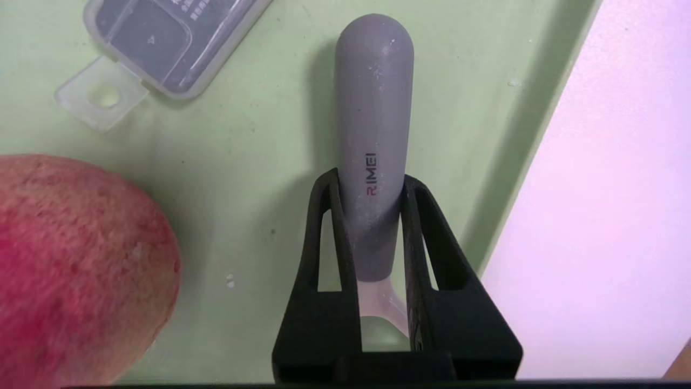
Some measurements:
- How far does the camera sit from the slim grey case located at [167, 37]? A rough figure will do.
- 11 centimeters
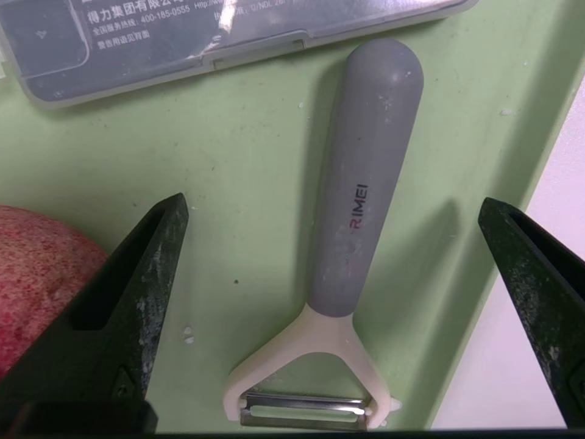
- How far does the camera sit from the peeler located at [364, 183]? A rough figure will do.
- 11 centimeters
